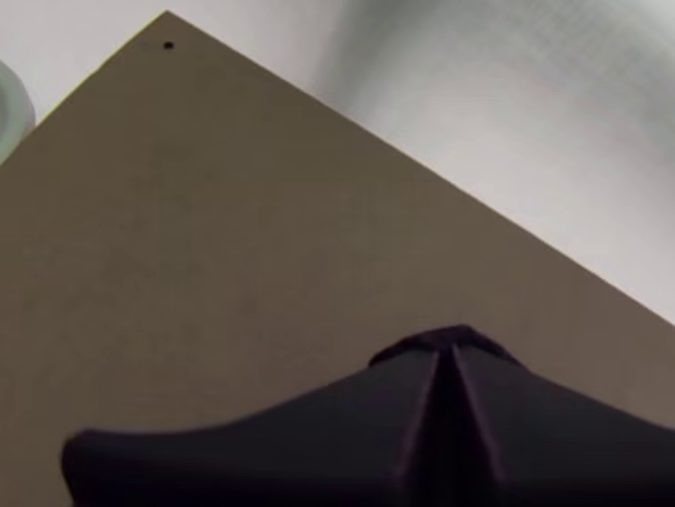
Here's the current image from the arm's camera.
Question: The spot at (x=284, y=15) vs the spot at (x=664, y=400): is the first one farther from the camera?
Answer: yes

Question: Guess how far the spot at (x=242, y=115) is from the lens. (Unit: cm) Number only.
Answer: 32.5

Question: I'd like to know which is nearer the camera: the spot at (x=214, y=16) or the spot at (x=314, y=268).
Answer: spot at (x=314, y=268)

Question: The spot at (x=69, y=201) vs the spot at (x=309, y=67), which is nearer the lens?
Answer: spot at (x=69, y=201)

